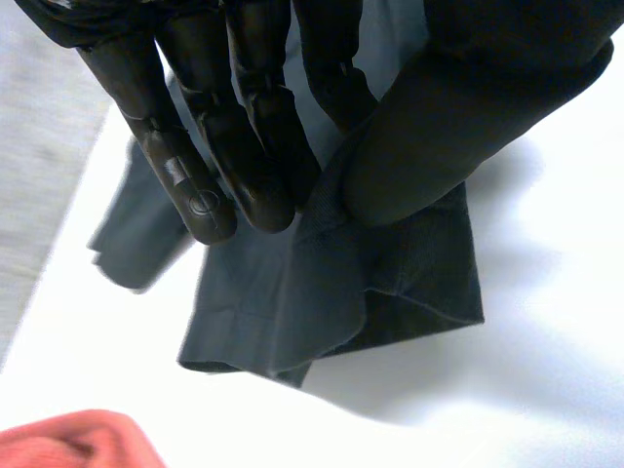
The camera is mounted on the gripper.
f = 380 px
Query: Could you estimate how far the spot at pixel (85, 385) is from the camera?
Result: 40.4 centimetres
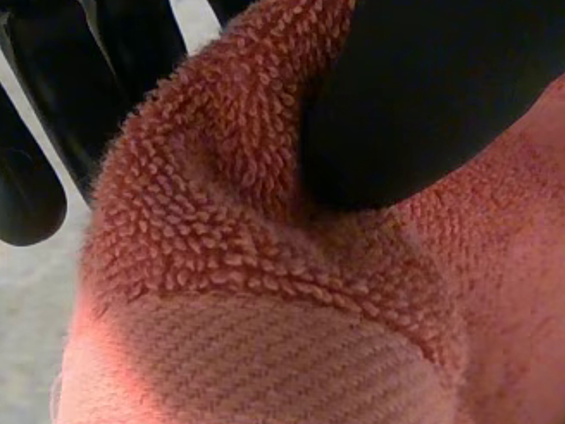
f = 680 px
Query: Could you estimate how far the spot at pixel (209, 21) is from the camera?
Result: 71.7 centimetres
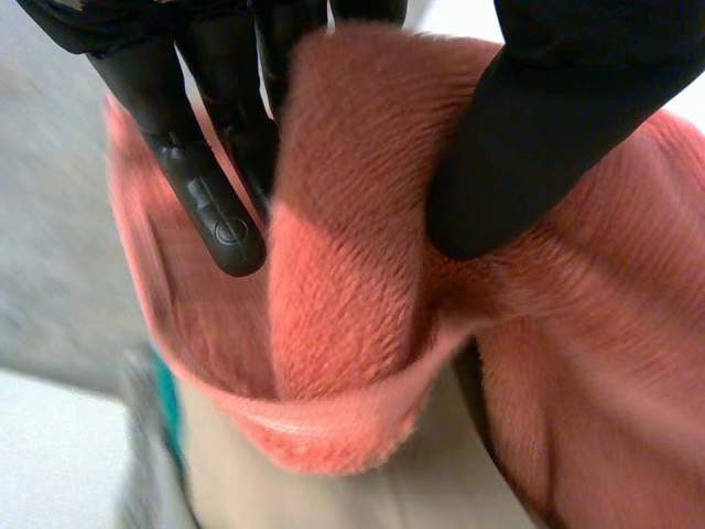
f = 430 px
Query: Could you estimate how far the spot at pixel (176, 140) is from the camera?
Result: 13.0 centimetres
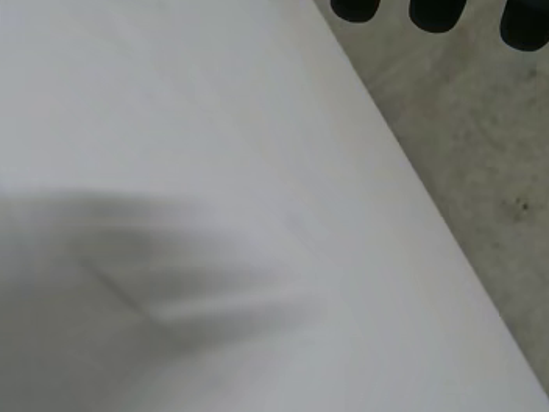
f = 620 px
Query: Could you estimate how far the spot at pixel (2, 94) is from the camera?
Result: 24.1 centimetres
